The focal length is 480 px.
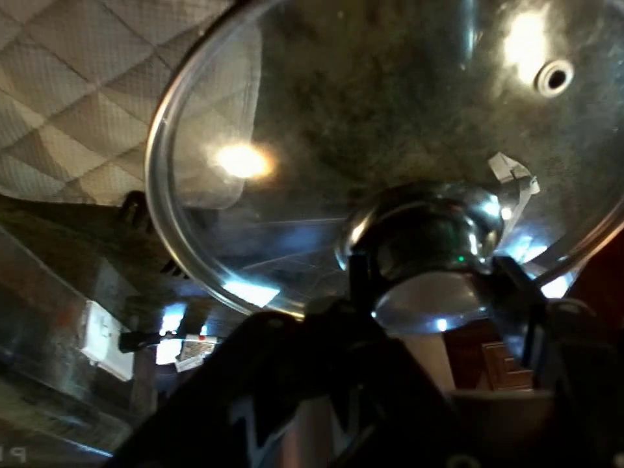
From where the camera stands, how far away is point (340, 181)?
0.622 ft

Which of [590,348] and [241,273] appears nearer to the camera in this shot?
[590,348]

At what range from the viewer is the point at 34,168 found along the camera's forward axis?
401mm

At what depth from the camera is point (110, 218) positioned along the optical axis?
47.3 cm

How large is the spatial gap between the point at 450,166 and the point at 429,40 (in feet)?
0.167

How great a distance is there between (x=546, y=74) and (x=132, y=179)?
352 mm

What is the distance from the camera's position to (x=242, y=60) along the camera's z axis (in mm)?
149

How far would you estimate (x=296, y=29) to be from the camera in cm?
14.4

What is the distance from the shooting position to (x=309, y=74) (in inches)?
6.15

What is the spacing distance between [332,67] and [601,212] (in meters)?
0.137

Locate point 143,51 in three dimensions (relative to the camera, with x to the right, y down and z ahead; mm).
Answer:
(-108, -118, 314)

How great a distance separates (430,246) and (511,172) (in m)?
0.057

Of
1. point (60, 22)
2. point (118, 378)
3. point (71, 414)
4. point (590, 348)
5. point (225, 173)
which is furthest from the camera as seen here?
point (118, 378)

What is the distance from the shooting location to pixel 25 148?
0.382 m

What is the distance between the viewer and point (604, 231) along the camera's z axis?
207mm

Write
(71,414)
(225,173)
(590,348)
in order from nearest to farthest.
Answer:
(590,348)
(225,173)
(71,414)

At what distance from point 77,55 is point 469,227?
27.7 cm

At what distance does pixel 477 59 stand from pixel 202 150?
3.91 inches

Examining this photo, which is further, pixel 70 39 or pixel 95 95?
pixel 95 95

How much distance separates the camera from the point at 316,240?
215 mm

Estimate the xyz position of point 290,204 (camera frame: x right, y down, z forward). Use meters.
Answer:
(-0.009, -0.012, 0.199)

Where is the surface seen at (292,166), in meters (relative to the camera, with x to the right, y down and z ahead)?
(-0.007, -0.026, 0.185)

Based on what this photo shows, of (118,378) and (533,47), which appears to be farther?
(118,378)
